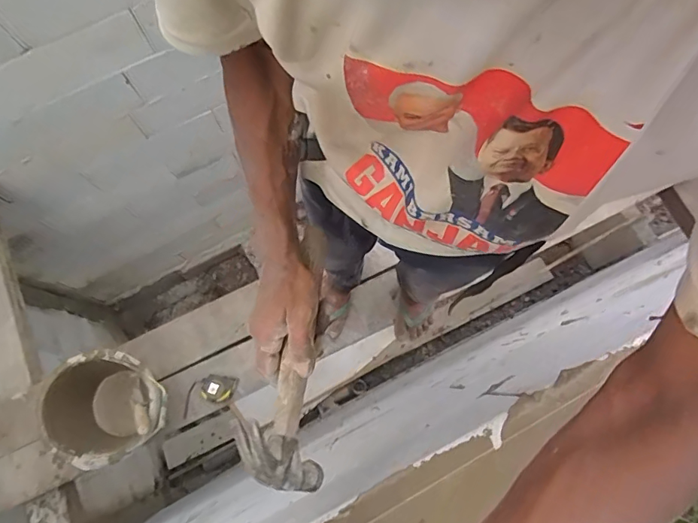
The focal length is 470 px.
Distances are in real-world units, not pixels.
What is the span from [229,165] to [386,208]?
7.094ft

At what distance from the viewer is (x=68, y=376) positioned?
1279 millimetres

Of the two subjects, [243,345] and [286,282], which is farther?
[243,345]

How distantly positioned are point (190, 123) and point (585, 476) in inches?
83.59

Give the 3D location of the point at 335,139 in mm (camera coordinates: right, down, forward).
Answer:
(-13, -120, 463)

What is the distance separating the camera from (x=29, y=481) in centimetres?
141.0

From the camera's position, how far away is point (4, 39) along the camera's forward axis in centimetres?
130.8

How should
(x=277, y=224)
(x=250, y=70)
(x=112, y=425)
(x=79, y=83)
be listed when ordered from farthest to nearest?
(x=79, y=83) > (x=112, y=425) > (x=277, y=224) > (x=250, y=70)

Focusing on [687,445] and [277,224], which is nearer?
[687,445]

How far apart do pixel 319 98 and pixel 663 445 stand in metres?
0.385

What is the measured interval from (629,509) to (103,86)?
183.0 centimetres

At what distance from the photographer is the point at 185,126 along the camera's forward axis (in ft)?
6.824

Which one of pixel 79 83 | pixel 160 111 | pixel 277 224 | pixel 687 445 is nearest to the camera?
pixel 687 445

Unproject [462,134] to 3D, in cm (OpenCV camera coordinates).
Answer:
(8.2, -9.1, 33.7)

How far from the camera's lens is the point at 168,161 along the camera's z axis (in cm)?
225.8

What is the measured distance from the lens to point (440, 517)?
21.32 inches

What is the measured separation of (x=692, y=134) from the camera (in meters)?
0.233

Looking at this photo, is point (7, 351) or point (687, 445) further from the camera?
point (7, 351)

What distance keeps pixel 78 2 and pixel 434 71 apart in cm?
147.7

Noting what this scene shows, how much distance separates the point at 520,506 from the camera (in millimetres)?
299

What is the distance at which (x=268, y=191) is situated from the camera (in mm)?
496

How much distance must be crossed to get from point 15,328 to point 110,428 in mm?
554

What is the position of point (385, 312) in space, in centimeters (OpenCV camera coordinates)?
(11.5, 16.0, 148.3)
